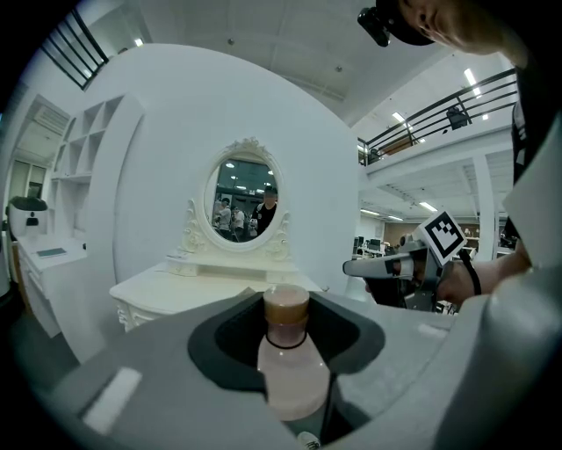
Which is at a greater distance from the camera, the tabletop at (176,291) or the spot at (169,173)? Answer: the spot at (169,173)
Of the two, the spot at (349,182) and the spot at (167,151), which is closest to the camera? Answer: the spot at (167,151)
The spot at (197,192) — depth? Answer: 0.681 meters
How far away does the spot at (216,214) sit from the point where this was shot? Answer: 0.755 meters
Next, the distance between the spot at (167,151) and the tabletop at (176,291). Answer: 0.853 meters
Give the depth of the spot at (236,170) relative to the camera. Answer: 0.776 meters
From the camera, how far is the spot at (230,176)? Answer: 0.769 meters
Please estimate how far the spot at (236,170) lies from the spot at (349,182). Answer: 0.861 meters
